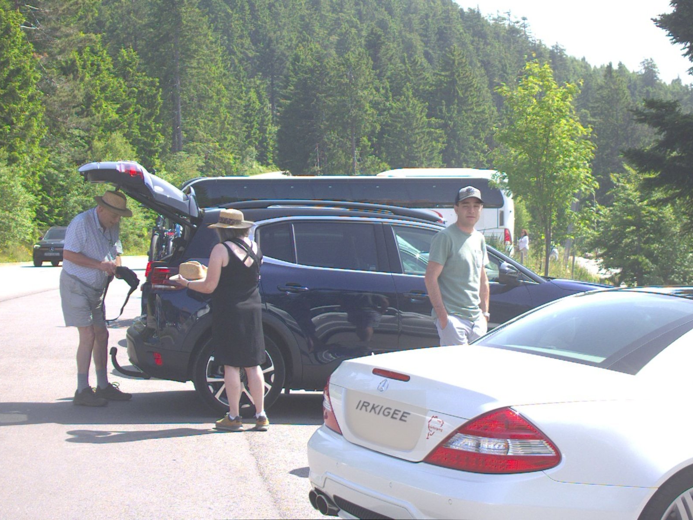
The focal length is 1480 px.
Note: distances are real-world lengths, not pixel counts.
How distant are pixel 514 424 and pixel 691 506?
2.54 feet

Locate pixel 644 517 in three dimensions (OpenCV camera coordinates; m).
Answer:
(1.09, 0.94, 5.45)

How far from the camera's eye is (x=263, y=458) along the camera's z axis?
956 cm

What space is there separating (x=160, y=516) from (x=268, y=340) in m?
2.94

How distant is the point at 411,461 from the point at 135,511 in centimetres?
250

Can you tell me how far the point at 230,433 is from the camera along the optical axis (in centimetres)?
1058

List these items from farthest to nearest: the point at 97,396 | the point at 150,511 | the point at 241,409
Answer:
1. the point at 97,396
2. the point at 241,409
3. the point at 150,511

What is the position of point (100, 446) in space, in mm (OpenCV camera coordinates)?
(-1657, 1245, 9969)

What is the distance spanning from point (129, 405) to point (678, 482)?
286 inches

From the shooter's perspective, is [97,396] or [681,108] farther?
[681,108]

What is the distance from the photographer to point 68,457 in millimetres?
9502

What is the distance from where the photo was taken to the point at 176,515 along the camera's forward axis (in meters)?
7.72

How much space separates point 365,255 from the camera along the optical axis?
12.4m

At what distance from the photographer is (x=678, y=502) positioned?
547 cm

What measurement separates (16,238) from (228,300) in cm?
6636

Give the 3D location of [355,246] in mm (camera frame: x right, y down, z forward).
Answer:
(79, -112, 12556)

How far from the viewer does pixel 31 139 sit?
7837 centimetres

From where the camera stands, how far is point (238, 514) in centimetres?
776

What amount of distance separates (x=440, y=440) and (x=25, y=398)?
24.4 ft

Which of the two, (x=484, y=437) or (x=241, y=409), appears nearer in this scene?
(x=484, y=437)

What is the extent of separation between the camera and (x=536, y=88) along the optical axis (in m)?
27.1

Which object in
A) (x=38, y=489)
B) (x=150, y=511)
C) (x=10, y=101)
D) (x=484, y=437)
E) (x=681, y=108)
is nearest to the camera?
(x=484, y=437)
